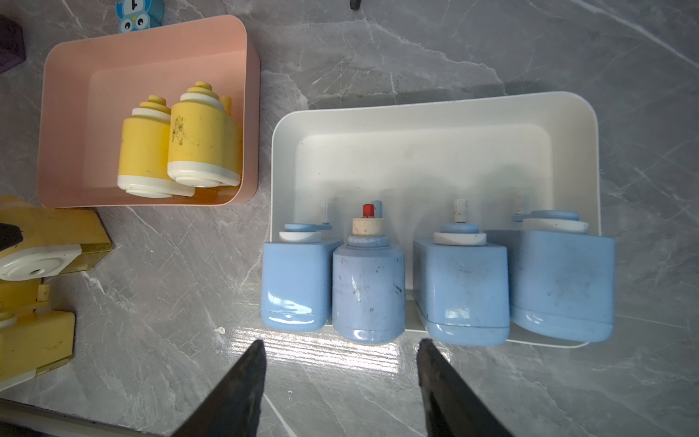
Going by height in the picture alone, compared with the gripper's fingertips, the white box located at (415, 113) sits higher.
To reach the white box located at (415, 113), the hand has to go right.
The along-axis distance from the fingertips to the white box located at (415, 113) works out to 7.1 inches.
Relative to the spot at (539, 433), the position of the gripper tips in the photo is higher.
